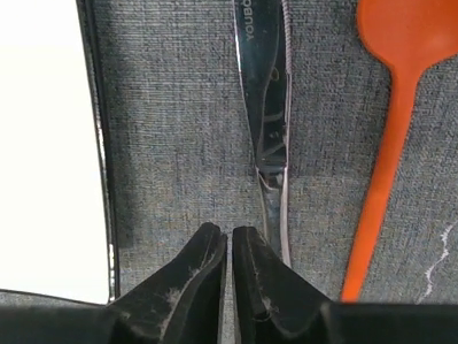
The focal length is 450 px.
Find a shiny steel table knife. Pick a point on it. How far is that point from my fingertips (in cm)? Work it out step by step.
Where the fingertips would meet: at (228, 233), depth ~ 14.9 cm
Shiny steel table knife: at (259, 1), depth ~ 13.0 cm
Ahead = object depth - fingertip depth = 13.0 - 14.9 = -1.9 cm
Right of the fingertips ~ 1.0 cm
Down from the fingertips ~ -6.9 cm
Distance = sqrt(ahead**2 + right**2 + down**2) = sqrt((-1.9)**2 + 1.0**2 + (-6.9)**2) = 7.2 cm
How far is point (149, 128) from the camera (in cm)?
15.5
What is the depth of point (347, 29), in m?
0.138
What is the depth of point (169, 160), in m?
0.162
